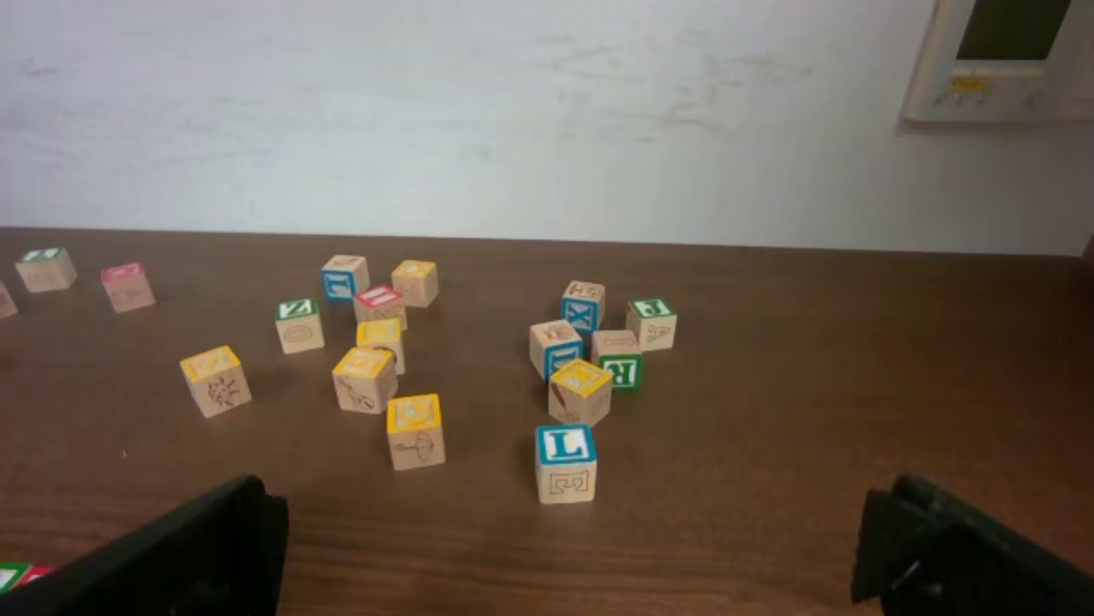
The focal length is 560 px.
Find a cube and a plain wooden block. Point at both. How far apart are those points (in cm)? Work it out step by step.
Cube: at (217, 387), depth ≈ 36.9 cm
Plain wooden block: at (416, 272), depth ≈ 49.8 cm
Offset across the image ≈ 13.4 cm
Depth offset = 49.8 - 36.9 = 12.9 cm
Total distance = √(offset across the image² + depth offset²) = √(13.4² + 12.9²) = 18.6 cm
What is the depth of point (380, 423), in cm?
36.7
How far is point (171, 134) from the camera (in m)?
0.599
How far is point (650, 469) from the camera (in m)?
0.333
